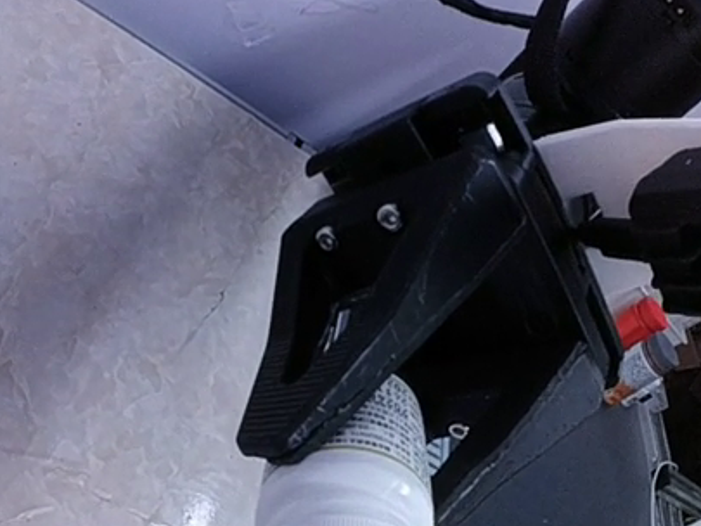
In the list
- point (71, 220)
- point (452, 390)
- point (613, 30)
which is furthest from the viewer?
point (71, 220)

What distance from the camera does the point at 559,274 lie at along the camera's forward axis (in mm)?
145

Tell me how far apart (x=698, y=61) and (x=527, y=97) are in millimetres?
64

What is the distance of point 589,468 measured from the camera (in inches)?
24.70

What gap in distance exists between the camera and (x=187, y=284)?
435 mm

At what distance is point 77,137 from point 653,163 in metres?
0.432

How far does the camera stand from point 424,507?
4.03 inches

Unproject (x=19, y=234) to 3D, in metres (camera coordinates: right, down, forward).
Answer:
(-0.219, -0.020, 0.365)

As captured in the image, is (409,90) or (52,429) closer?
(52,429)

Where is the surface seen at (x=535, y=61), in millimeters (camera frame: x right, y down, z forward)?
(64, -70, 198)

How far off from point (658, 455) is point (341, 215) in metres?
0.805

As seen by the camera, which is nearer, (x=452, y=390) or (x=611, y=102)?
(x=452, y=390)

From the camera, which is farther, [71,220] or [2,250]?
[71,220]

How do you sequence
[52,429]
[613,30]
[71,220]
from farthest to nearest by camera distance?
1. [71,220]
2. [52,429]
3. [613,30]

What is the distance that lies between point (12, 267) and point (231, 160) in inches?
9.85

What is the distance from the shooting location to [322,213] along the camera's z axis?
16.0 cm

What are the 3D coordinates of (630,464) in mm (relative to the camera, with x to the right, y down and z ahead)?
(356, 252, 691)

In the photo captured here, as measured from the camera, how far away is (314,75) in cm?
67.6

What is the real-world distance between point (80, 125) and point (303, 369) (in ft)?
1.359

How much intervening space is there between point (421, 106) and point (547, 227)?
0.144 feet

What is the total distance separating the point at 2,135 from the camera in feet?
1.312

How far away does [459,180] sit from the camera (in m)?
0.129

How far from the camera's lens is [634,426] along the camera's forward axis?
2.479ft
